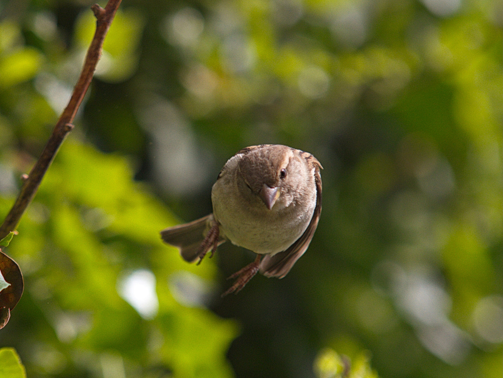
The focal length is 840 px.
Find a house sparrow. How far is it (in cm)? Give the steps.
Pixel: (258, 211)
Edges: (188, 261), (319, 162)
Size in the image = sqrt((319 - 188)^2 + (261 - 162)^2) = 164 px
Actual size ≈ 10.4 cm
Depth = focal length * actual size / size in the image = 840 * 10.4 / 164 = 53.3 cm
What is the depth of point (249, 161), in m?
0.549
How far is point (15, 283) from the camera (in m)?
0.415
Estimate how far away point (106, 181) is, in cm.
72.3
